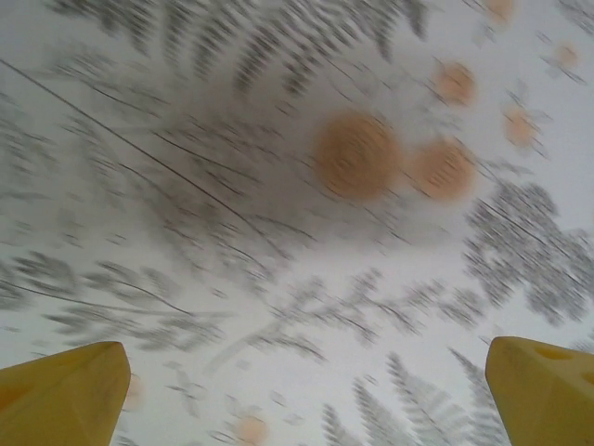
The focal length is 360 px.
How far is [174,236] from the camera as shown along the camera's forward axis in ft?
0.502

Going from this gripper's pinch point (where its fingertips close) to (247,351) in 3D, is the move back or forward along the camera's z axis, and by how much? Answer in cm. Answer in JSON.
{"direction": "forward", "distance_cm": 6.5}

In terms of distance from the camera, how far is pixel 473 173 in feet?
0.548

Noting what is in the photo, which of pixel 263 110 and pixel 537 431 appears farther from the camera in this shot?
pixel 263 110

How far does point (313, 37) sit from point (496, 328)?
0.519ft

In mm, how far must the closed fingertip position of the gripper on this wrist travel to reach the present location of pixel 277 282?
67

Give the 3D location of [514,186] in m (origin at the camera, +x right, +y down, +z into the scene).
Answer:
(0.101, -0.018, 0.170)

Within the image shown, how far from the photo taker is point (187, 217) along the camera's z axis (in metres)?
0.153

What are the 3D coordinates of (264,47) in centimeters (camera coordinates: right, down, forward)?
(-1.5, -7.5, 15.4)

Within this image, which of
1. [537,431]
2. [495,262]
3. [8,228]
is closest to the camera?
[537,431]

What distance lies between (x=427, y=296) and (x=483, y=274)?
0.096 ft

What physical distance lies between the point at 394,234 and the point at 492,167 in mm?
56

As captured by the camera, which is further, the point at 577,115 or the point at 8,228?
the point at 577,115

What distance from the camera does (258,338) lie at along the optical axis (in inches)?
6.25

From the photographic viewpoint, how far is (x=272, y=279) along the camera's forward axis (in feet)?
0.520

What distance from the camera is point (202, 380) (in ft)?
0.514

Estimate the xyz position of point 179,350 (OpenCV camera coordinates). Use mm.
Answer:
(-52, 55, 155)

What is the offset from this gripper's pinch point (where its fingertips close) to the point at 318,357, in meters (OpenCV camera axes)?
(0.007, 0.026, 0.068)

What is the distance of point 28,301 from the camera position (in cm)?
14.7

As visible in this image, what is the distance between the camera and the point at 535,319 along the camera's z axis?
0.570 feet

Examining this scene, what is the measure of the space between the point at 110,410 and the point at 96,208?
0.090 metres

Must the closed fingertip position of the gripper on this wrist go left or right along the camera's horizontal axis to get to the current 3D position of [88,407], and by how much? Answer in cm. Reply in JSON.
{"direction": "left", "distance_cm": 4.8}

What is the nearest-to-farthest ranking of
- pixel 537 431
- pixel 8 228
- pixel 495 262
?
pixel 537 431 → pixel 8 228 → pixel 495 262

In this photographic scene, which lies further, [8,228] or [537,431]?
[8,228]

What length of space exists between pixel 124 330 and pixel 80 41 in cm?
12.0

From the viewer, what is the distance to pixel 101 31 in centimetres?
14.6

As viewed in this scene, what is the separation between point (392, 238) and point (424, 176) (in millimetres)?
32
